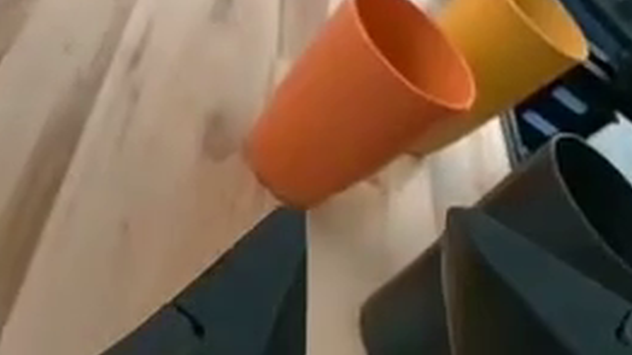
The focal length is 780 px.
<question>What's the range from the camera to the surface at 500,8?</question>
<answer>The surface at 500,8 sits about 0.443 metres away.</answer>
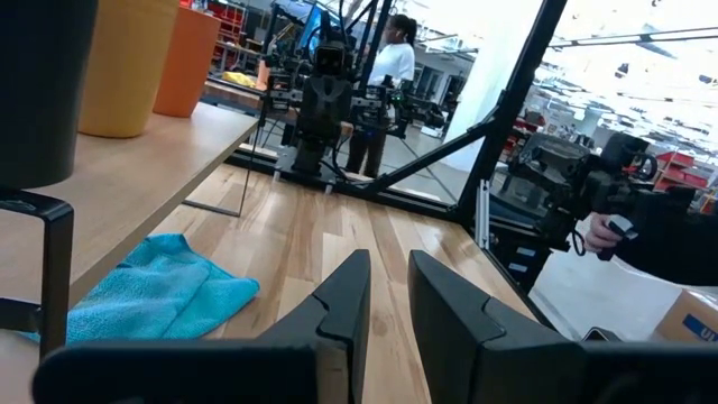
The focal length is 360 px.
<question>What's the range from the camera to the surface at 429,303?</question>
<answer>The surface at 429,303 sits about 0.084 metres away.</answer>
